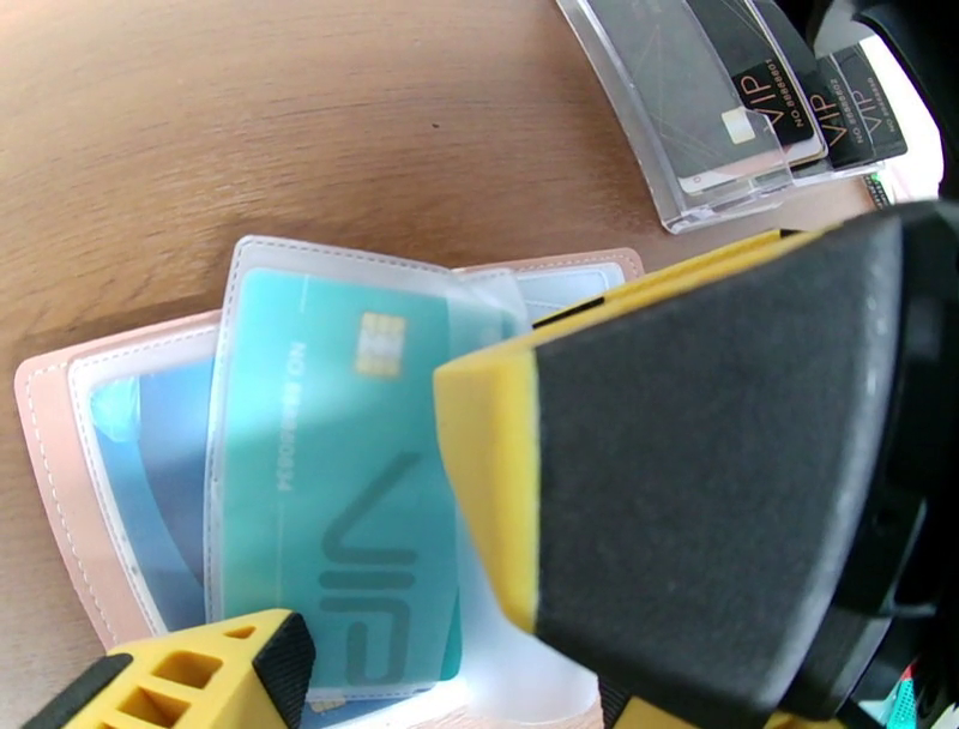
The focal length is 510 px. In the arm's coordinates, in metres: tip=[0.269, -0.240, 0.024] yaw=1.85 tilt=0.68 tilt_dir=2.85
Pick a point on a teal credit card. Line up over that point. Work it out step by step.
Teal credit card: at (337, 481)
Going straight down, the gripper lands at: (446, 605)
Gap right in the image: about -0.023 m
Gap up in the image: about 0.028 m
Image right, in the arm's axes = (cos(yaw), sin(yaw)) = (cos(1.85), sin(1.85)) = (-0.276, 0.961)
Image up, in the arm's axes = (-sin(yaw), cos(yaw)) = (-0.961, -0.276)
Move = gap right * image right + gap up * image up = -0.023 * (-0.276, 0.961) + 0.028 * (-0.961, -0.276) = (-0.021, -0.030) m
Target = tip + move = (0.269, -0.240) + (-0.021, -0.030) = (0.248, -0.270) m
Distance to move = sqrt((-0.021)^2 + (-0.030)^2) = 0.037 m
Already lined up (within 0.02 m)? 0.037 >= 0.02, so no
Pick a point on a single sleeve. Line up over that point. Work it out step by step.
Single sleeve: at (276, 259)
Going straight down, the gripper lands at: (446, 605)
Gap right in the image: about -0.037 m
Gap up in the image: about 0.072 m
Image right, in the arm's axes = (cos(yaw), sin(yaw)) = (cos(1.85), sin(1.85)) = (-0.276, 0.961)
Image up, in the arm's axes = (-sin(yaw), cos(yaw)) = (-0.961, -0.276)
Move = gap right * image right + gap up * image up = -0.037 * (-0.276, 0.961) + 0.072 * (-0.961, -0.276) = (-0.059, -0.055) m
Target = tip + move = (0.269, -0.240) + (-0.059, -0.055) = (0.210, -0.295) m
Distance to move = sqrt((-0.059)^2 + (-0.055)^2) = 0.081 m
Already lined up (within 0.02 m)? 0.081 >= 0.02, so no
